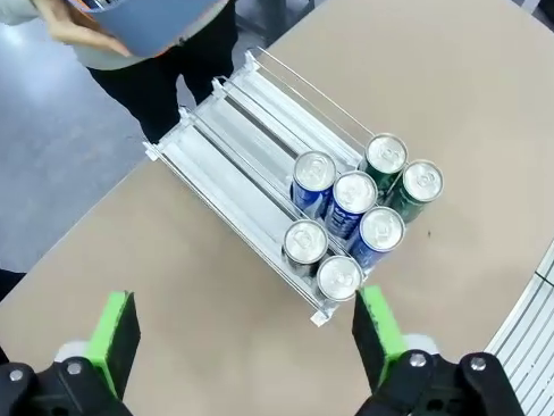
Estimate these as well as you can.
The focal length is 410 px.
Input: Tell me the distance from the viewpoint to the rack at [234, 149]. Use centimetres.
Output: 64 centimetres
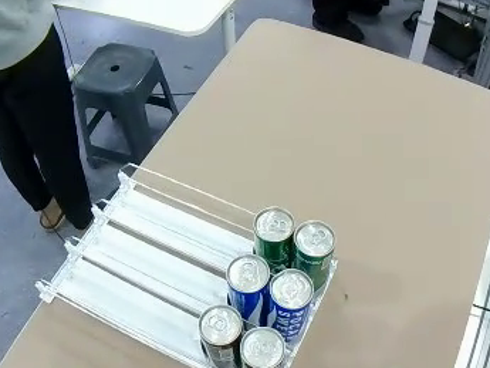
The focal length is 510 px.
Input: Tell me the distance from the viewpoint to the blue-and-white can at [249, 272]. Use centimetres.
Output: 60 centimetres
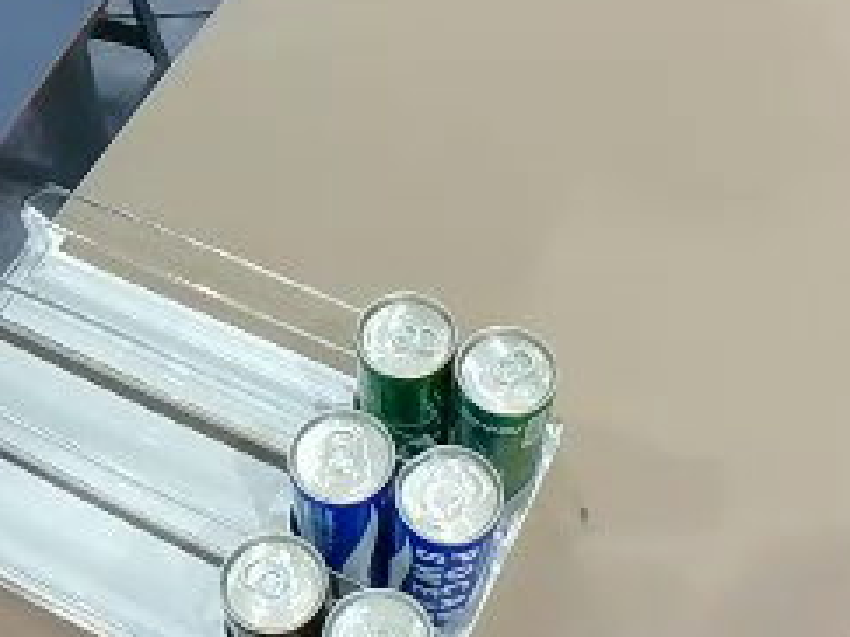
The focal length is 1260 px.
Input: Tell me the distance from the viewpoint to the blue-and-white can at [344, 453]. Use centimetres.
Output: 60 centimetres
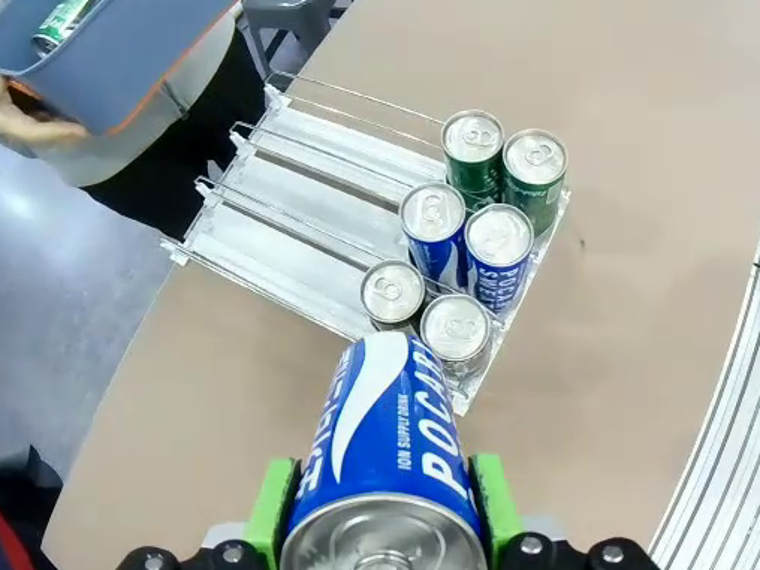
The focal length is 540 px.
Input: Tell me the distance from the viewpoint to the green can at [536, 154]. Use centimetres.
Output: 41 centimetres
